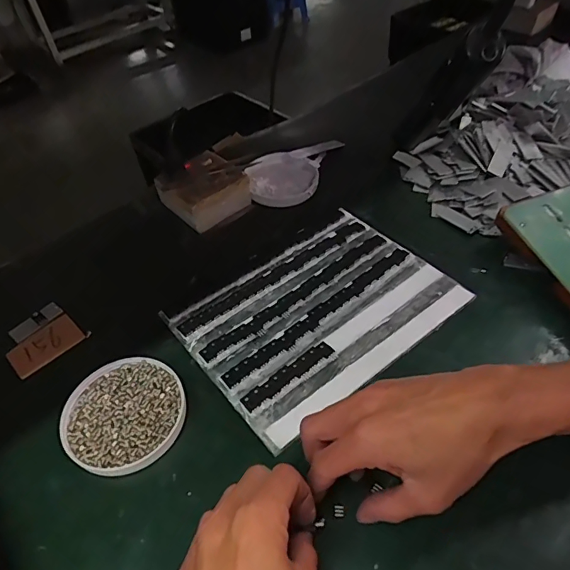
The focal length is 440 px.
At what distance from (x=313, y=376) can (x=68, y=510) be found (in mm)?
212

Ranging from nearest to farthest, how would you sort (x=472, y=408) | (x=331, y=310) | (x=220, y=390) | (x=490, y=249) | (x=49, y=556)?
(x=472, y=408)
(x=49, y=556)
(x=220, y=390)
(x=331, y=310)
(x=490, y=249)

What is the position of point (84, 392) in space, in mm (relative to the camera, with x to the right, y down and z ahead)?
(-174, 94, 386)

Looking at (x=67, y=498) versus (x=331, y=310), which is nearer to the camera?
(x=67, y=498)

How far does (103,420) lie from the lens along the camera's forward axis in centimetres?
37.0

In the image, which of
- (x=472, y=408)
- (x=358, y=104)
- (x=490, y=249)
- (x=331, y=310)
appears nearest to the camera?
(x=472, y=408)

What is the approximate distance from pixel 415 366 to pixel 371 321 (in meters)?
0.06

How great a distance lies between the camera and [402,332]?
40.2 centimetres

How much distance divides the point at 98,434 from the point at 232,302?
0.16 meters

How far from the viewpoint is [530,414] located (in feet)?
0.87

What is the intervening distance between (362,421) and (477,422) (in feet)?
0.22

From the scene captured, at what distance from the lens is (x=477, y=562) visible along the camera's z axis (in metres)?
0.29

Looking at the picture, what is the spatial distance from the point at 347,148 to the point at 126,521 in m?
0.54

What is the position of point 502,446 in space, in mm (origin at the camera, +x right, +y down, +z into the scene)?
(131, 97, 266)

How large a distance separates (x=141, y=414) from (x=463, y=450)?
247 millimetres

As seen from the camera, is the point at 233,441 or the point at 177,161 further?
the point at 177,161

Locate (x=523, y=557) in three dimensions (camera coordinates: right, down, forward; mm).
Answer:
(158, 180, 293)

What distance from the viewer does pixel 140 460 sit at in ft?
1.13

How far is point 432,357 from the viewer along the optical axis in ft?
1.29

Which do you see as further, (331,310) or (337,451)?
(331,310)

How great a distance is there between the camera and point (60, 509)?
1.083 ft

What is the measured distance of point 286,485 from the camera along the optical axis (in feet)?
0.86

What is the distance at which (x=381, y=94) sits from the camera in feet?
2.56
